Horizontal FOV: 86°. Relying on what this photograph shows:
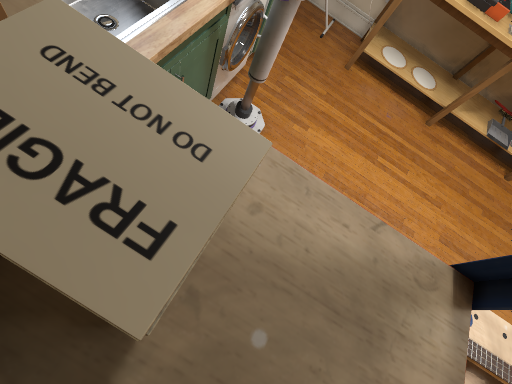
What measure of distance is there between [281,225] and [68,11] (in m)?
0.233

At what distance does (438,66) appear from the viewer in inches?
109.83

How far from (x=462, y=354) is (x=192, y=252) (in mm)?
327

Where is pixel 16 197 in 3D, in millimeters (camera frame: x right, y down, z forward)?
(-104, 2, 119)

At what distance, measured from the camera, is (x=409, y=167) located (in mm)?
2408

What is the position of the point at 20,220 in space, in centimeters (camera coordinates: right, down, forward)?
(-9.9, 1.2, 11.6)

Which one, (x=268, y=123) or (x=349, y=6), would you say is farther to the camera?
(x=349, y=6)

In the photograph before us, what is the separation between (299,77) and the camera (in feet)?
7.981

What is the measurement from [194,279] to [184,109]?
148 mm

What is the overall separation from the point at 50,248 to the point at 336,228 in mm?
258

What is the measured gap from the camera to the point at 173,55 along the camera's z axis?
3.650 feet

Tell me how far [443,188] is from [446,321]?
2.583 metres

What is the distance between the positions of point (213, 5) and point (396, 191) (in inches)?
74.84

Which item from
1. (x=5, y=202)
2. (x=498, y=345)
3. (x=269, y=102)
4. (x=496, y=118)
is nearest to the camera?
(x=5, y=202)

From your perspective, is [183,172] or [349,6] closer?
[183,172]

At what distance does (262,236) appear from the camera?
0.903 feet

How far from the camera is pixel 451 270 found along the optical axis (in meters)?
0.331

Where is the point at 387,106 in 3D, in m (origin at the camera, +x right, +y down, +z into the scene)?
(1.261, -0.820, 2.647)

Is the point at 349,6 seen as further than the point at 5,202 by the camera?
Yes

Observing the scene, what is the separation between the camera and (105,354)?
203 millimetres

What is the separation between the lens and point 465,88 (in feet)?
9.124

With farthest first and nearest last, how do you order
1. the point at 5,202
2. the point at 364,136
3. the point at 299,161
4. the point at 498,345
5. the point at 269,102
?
the point at 364,136 > the point at 269,102 > the point at 299,161 > the point at 498,345 > the point at 5,202

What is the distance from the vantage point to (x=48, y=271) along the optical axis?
0.113 m
